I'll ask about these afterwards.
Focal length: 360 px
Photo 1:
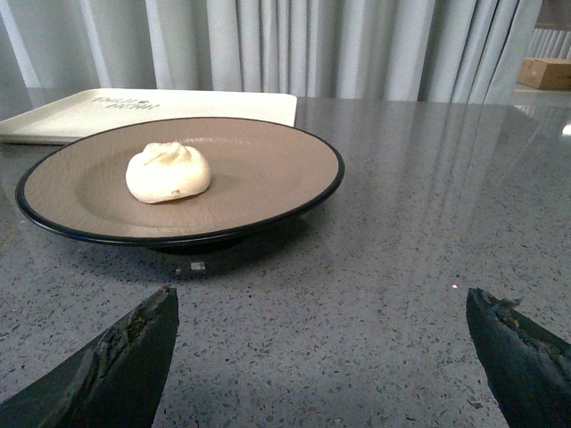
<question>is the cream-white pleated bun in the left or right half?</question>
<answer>left</answer>
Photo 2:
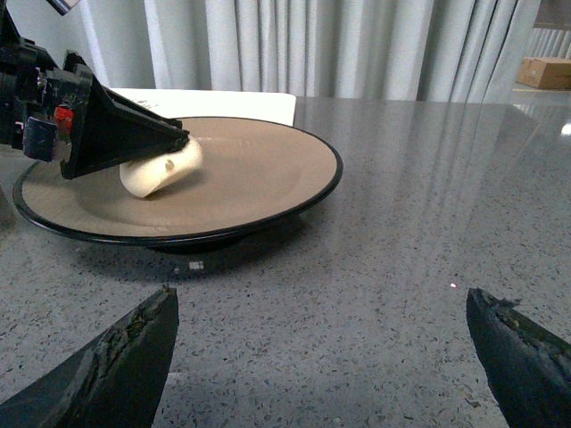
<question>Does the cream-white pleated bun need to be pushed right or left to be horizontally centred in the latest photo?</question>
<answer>right</answer>
